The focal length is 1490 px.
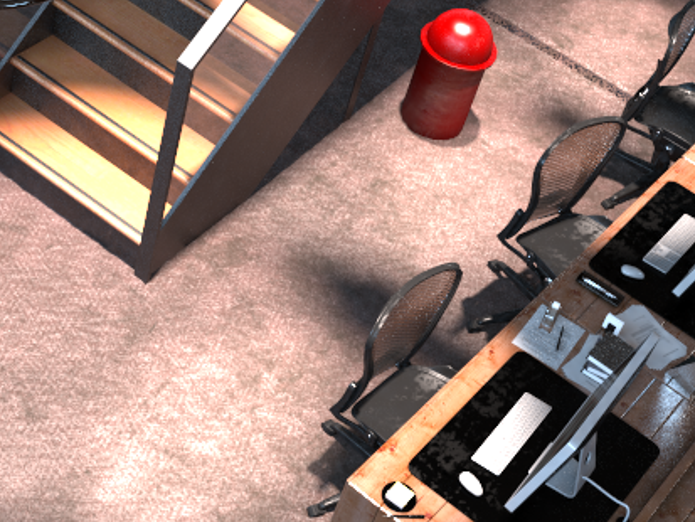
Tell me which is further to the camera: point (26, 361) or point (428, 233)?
point (428, 233)

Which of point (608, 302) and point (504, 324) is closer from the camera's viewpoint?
point (608, 302)

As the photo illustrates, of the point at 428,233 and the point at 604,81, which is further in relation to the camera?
the point at 604,81

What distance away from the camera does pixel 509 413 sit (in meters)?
5.79

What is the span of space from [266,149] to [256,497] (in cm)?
182

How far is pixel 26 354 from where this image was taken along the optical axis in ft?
20.9

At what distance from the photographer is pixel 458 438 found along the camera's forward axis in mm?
5648

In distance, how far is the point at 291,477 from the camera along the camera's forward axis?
626 cm

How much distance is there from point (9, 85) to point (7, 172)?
16.8 inches

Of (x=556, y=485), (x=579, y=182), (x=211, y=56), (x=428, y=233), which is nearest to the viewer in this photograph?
(x=556, y=485)

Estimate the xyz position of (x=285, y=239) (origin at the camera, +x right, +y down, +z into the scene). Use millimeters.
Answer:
(-301, -103, 7212)

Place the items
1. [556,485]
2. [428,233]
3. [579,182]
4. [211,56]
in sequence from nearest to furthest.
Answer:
[556,485]
[211,56]
[579,182]
[428,233]

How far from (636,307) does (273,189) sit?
6.55ft

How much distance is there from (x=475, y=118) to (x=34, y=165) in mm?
2561

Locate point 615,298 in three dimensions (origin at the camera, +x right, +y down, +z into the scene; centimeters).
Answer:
(114, 16, 639)

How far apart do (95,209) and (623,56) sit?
3.70m

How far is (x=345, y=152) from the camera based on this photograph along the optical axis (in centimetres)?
776

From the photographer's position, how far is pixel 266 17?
20.7ft

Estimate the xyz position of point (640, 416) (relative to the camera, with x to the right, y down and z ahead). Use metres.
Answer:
(1.16, 0.62, 5.96)

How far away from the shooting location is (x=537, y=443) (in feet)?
18.8

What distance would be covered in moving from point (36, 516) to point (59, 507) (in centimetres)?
10

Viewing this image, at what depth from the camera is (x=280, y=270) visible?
7.06 meters

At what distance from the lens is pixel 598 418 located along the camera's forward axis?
5.14m
